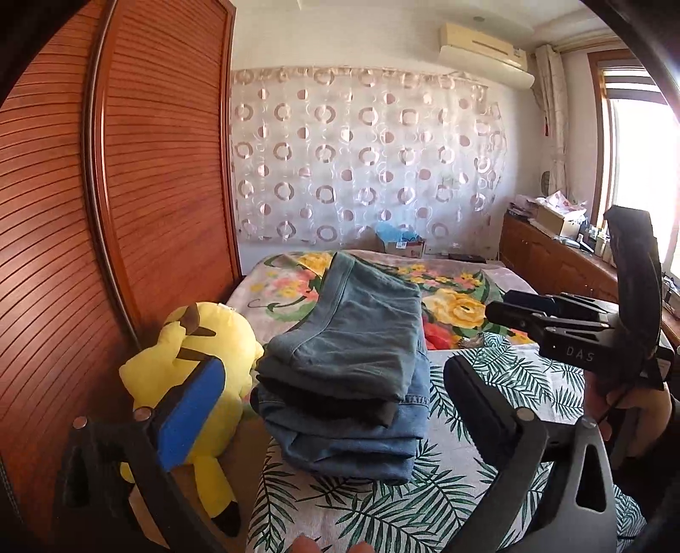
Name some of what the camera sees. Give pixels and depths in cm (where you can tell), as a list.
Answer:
- wooden wardrobe (140, 170): 46.9 cm
- pants (344, 374): 22.5 cm
- small box (402, 245): 182.1 cm
- bed (374, 506): 19.7 cm
- yellow plush toy (200, 353)

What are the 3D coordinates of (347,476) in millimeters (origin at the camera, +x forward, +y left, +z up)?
(199, -14, -176)

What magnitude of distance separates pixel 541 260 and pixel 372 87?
1734mm

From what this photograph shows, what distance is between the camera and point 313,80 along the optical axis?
1480 millimetres

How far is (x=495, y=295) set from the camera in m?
1.07

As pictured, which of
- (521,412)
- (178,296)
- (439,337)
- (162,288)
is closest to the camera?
(521,412)

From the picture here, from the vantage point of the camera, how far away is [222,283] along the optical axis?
3.368 feet

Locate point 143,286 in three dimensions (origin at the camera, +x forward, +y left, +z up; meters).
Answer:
(0.531, 0.471, 0.002)

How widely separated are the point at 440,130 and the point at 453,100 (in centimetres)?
29.9

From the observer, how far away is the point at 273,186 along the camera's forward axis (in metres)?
1.86

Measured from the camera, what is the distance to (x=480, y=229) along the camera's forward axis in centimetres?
189.2

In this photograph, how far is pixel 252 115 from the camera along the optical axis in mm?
1605

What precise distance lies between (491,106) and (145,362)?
248.1 centimetres

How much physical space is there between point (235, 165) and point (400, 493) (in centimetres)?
212.0

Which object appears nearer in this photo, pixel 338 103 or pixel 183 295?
pixel 183 295

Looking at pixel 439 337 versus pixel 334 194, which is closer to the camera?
pixel 439 337

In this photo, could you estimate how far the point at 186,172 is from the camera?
0.69 m

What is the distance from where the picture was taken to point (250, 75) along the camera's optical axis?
1452 mm
